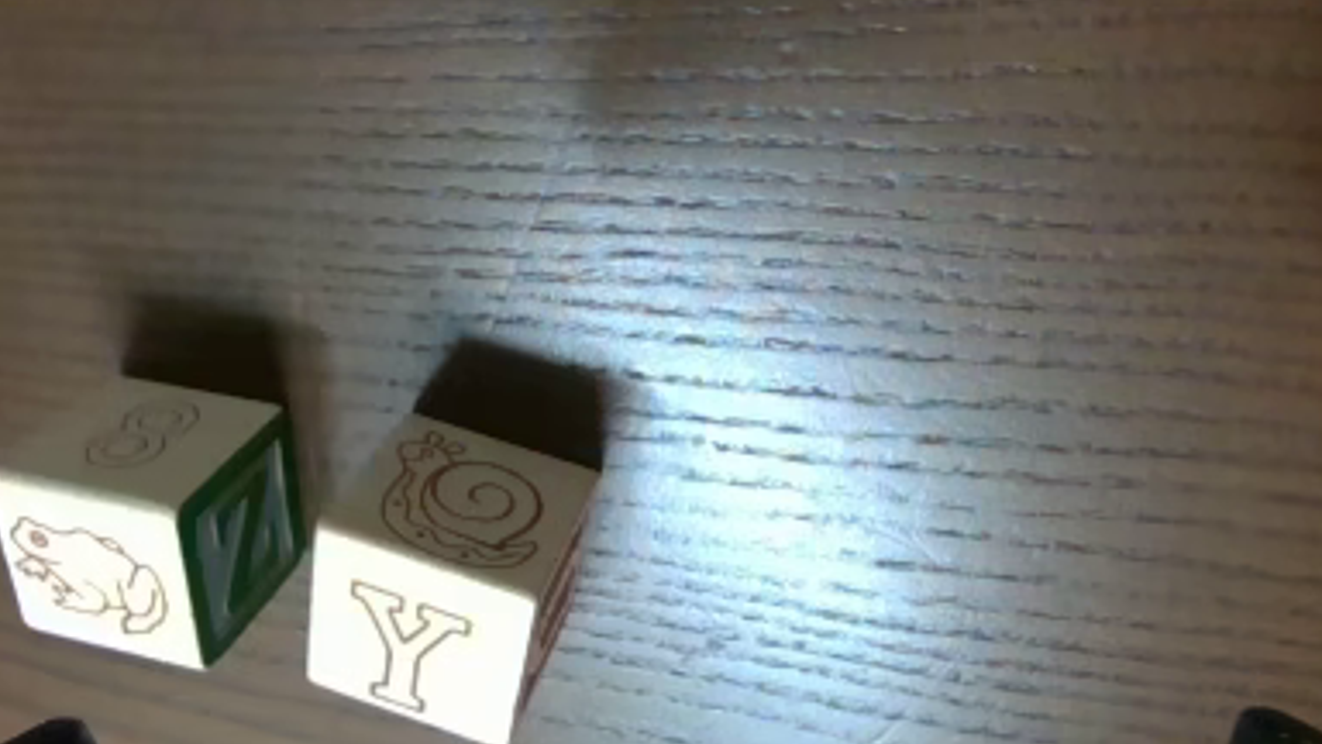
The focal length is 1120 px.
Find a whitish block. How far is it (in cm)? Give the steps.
Pixel: (449, 539)
Edges: (394, 710), (484, 438)
Size in the image = √((484 - 394)² + (710 - 438)²) = 287 px
True size ≈ 3.9 cm
Distance = focal length · true size / size in the image = 1120 · 3.9 / 287 = 15.2 cm
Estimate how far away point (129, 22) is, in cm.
14.6
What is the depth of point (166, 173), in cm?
15.6
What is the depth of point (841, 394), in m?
0.147
